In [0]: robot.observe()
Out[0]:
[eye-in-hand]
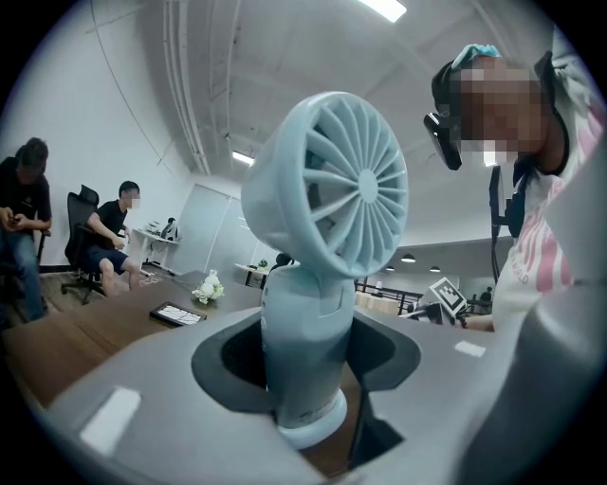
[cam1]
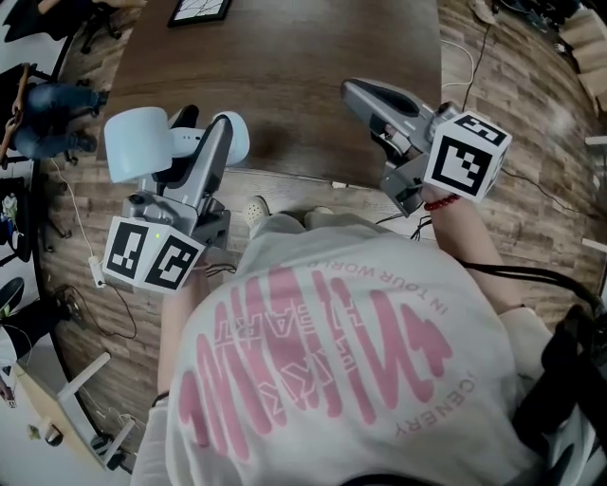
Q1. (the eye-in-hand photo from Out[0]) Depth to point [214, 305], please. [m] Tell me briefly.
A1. Point [214, 305] has a depth from the camera of 0.52 meters.

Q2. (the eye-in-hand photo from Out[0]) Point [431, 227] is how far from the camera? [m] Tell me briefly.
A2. Point [431, 227] is at a depth of 2.77 meters.

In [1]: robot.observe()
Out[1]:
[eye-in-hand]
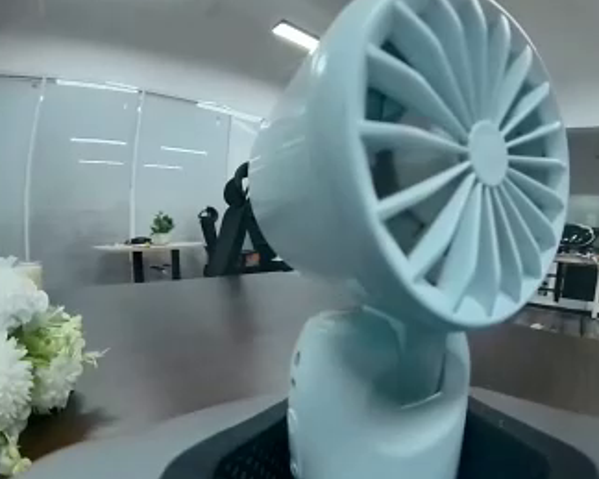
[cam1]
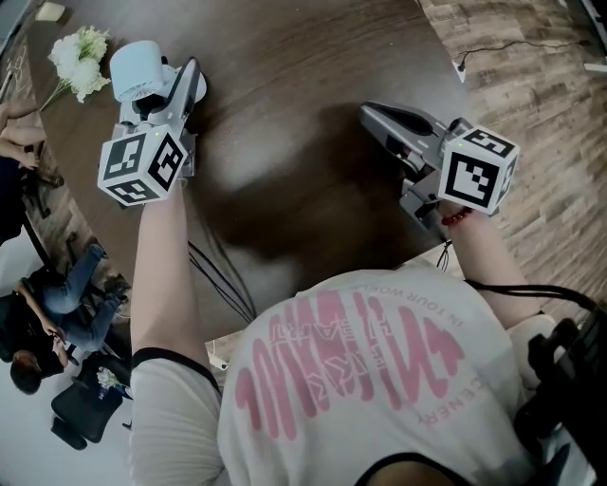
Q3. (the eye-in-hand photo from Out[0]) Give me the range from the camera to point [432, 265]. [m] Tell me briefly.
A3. In camera coordinates, point [432, 265] has a depth of 4.59 meters.

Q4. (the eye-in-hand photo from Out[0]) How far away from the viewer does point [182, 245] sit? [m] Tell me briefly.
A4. The distance from the camera to point [182, 245] is 2.87 meters.

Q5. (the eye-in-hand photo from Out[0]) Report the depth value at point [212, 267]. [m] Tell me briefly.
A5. Judging by eye, point [212, 267] is 3.13 meters from the camera.

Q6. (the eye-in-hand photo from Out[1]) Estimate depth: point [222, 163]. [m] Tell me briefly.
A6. Judging by eye, point [222, 163] is 3.45 meters from the camera.

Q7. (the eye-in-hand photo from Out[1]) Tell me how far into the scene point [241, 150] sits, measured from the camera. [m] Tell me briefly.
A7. From the lens, point [241, 150] is about 3.59 meters away.

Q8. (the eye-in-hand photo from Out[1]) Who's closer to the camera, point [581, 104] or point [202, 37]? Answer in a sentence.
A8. From the camera's viewpoint, the closer of point [581, 104] and point [202, 37] is point [581, 104].

